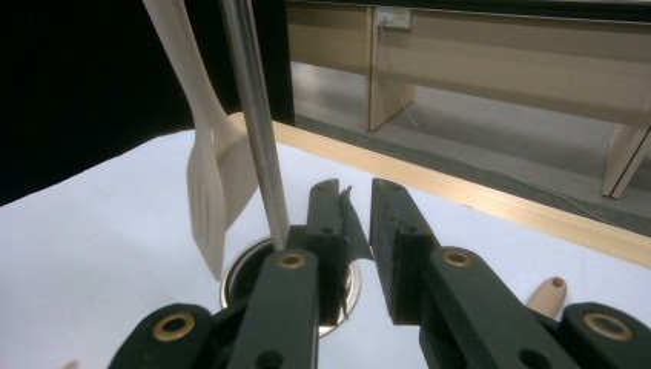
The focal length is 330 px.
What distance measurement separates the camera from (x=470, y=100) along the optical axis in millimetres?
2244

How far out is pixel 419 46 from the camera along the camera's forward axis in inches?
61.06

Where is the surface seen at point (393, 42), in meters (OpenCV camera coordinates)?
(0.332, -0.690, 1.615)

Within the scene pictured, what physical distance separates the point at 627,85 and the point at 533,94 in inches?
11.39

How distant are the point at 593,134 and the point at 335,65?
58.29 inches

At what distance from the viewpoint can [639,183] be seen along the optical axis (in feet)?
4.844

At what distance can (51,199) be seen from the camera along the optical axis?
0.494 m

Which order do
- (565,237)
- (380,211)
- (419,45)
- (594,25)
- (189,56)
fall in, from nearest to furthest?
1. (380,211)
2. (189,56)
3. (565,237)
4. (594,25)
5. (419,45)

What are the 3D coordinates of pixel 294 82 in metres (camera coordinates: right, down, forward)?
(-0.251, -0.820, 2.678)

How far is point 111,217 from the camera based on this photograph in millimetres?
454

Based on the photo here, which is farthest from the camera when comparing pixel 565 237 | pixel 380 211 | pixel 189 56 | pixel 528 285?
pixel 565 237

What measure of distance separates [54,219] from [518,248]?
0.600m

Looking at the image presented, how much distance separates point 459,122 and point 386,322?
76.08 inches

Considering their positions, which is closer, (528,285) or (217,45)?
(528,285)

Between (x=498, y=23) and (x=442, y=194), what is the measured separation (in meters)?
1.178

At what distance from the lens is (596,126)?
1.893m

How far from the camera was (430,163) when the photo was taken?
168.4cm

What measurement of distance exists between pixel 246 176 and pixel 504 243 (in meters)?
0.300

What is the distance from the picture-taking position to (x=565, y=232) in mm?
413

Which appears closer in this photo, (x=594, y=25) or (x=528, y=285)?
(x=528, y=285)

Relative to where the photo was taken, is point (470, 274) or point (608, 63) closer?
point (470, 274)

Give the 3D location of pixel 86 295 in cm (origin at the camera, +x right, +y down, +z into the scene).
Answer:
(-25.5, 11.9, 35.5)

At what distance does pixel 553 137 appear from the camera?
71.99 inches
